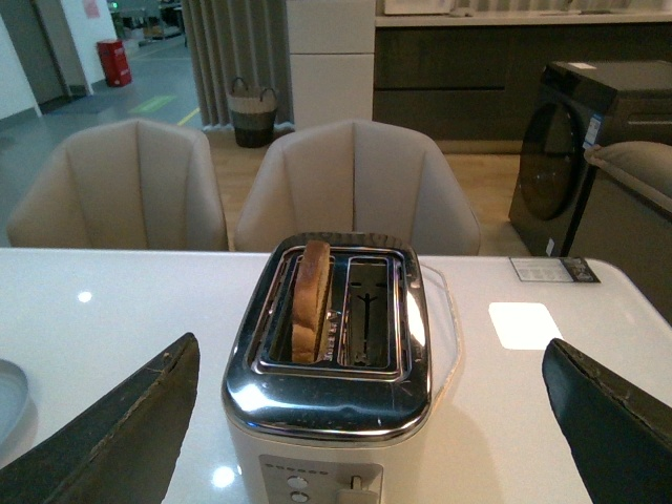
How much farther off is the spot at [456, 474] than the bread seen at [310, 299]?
~11 centimetres

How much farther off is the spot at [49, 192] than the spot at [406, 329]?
~56 centimetres

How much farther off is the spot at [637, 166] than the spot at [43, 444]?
~122 centimetres

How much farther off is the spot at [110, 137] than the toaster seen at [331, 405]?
~66 centimetres

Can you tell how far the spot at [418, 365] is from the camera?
~29 centimetres

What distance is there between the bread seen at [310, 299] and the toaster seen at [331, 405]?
~8 centimetres

